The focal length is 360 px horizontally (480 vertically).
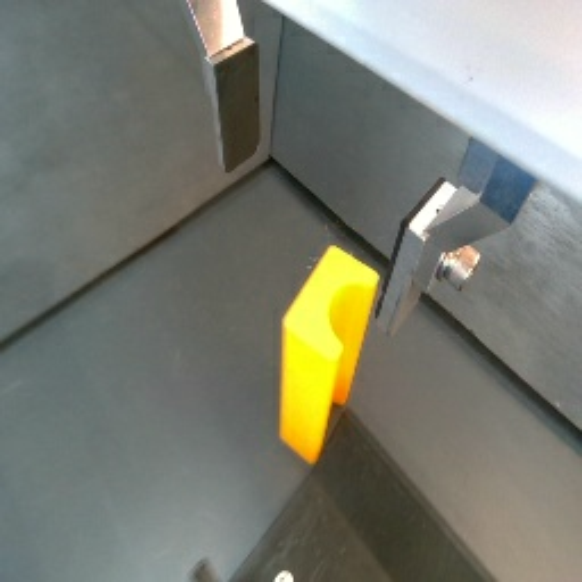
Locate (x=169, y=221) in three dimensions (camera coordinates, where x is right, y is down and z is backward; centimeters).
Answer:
(-10.5, -5.0, -32.6)

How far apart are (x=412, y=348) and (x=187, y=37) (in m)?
0.291

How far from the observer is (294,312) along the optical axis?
169 mm

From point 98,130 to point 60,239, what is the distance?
2.95 inches

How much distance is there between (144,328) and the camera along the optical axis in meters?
0.283

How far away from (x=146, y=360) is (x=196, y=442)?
0.066m

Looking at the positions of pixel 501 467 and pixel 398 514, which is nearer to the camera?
pixel 398 514

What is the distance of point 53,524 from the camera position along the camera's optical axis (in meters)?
0.214

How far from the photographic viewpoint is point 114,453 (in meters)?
0.235

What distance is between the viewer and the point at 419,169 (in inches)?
11.87

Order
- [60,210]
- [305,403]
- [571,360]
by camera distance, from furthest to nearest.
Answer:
[60,210] → [571,360] → [305,403]

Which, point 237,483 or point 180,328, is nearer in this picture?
point 237,483

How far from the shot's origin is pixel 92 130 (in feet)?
0.957

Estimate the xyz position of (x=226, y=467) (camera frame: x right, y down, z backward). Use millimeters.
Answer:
(-38, 85, -232)

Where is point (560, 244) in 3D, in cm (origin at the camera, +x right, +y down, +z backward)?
(19.5, -2.6, -24.9)

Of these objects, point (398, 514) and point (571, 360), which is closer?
point (398, 514)

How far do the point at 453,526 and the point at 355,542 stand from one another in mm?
64

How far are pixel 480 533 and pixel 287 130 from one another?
308 mm

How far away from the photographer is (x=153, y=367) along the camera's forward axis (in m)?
0.267

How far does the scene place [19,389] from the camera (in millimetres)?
255

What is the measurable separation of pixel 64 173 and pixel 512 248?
350 mm

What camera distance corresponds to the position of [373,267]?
31.9 cm

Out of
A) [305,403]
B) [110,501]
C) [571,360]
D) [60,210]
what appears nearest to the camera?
[305,403]
